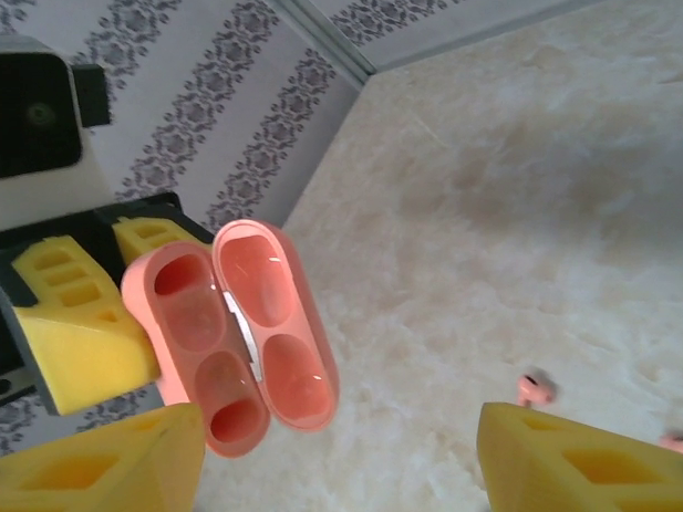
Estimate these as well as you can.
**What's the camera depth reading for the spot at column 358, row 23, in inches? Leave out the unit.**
28.0

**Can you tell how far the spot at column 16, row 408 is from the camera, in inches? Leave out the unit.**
25.1

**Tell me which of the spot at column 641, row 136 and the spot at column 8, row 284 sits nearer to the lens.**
spot at column 8, row 284

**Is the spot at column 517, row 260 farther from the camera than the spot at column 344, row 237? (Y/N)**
N

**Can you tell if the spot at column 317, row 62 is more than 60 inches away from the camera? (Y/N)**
N

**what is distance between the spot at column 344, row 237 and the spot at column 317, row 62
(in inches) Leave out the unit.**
15.5

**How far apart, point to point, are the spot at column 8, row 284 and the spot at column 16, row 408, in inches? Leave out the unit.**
26.8

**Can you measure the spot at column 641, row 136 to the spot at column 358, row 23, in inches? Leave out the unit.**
20.7

